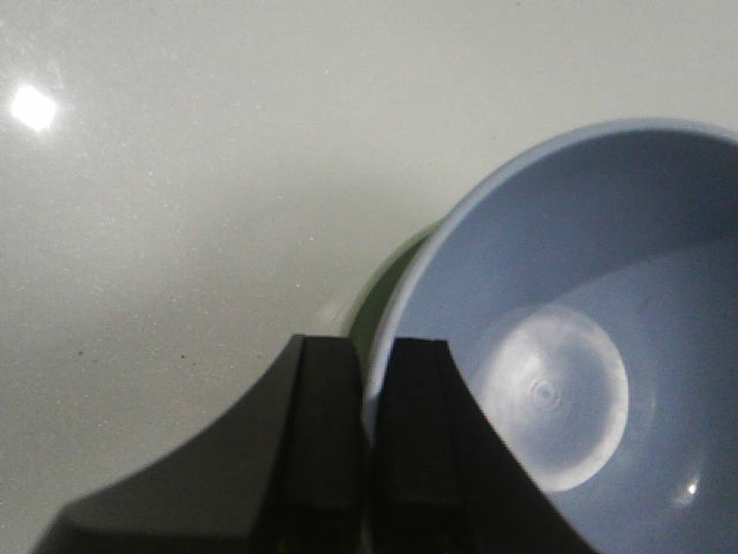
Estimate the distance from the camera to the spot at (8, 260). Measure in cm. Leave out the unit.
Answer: 20.5
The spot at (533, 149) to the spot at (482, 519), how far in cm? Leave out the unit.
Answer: 8.9
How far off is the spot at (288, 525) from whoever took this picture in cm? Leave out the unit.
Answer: 7.4
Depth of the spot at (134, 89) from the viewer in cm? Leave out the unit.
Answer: 22.3
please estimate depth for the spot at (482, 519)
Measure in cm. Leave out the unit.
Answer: 6.9
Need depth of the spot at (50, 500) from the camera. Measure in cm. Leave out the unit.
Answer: 19.5
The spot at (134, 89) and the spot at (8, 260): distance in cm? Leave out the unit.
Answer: 7.8
